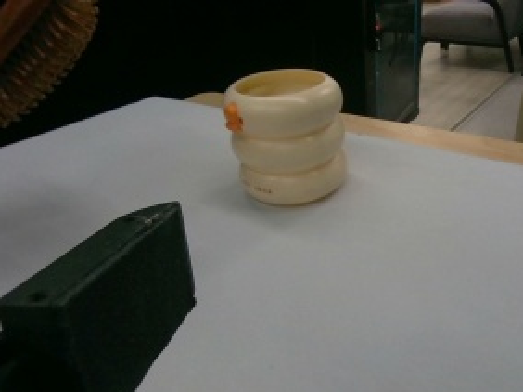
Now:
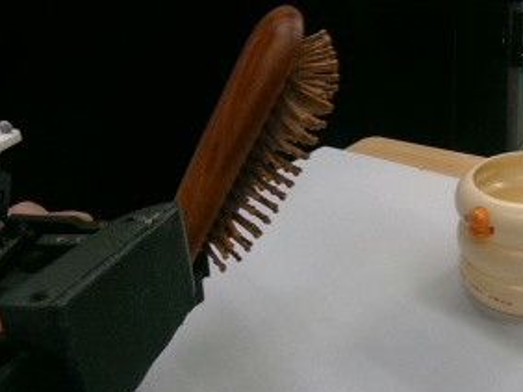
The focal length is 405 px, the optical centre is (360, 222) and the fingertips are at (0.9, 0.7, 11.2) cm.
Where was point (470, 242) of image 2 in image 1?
[235, 141]
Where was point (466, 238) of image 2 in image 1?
[234, 140]
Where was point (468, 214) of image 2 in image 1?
[225, 110]
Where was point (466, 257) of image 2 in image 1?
[241, 162]
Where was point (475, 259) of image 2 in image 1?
[243, 158]
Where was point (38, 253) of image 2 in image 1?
out of view
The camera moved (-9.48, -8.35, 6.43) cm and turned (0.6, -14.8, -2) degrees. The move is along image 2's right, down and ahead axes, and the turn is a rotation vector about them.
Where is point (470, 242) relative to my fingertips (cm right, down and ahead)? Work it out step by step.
In image 1: (235, 141)
Lens distortion: small
Without the rotation = (235, 141) rotated by (-0.6, 14.8, 2) degrees = (346, 146)
Shift in x = 346 − 470 = -124 px
Pixels from centre = 346 − 360 = -14 px
Depth = (focal length × move right − pixels from centre × move ahead) ÷ shift = (405 × (-9.48) − (-14) × 6.43) ÷ (-124) = (-3839.4 − (-90.02)) ÷ (-124) = -3749.38 ÷ (-124) = 30.2 cm
Right of the camera = (x − centre x) × depth ÷ focal length = (470 − 360) × 30.2 ÷ 405 = 8.2 cm
Down from the camera = (y − centre y) × depth ÷ focal length = (242 − 222) × 30.2 ÷ 405 = 1.5 cm
From the fingertips = (right, down, depth) − fingertips = (8.2, 1.5, 30.2) − (0.9, 0.7, 11.2) = (7.3, 0.8, 19.0) cm
Between the fingers? no
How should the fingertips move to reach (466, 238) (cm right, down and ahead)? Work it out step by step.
In image 1: (234, 140)
Lens distortion: small
Without the rotation = (234, 140) rotated by (-0.6, 14.8, 2) degrees = (345, 146)
Shift in x = 345 − 466 = -121 px
Pixels from centre = 345 − 360 = -15 px
Depth = (focal length × move right − pixels from centre × move ahead) ÷ shift = (405 × (-9.48) − (-15) × 6.43) ÷ (-121) = (-3839.4 − (-96.45)) ÷ (-121) = -3742.95 ÷ (-121) = 30.9 cm
Right of the camera = (x − centre x) × depth ÷ focal length = (466 − 360) × 30.9 ÷ 405 = 8.1 cm
Down from the camera = (y − centre y) × depth ÷ focal length = (238 − 222) × 30.9 ÷ 405 = 1.2 cm
From the fingertips = (right, down, depth) − fingertips = (8.1, 1.2, 30.9) − (0.9, 0.7, 11.2) = (7.2, 0.5, 19.7) cm
Between the fingers? no
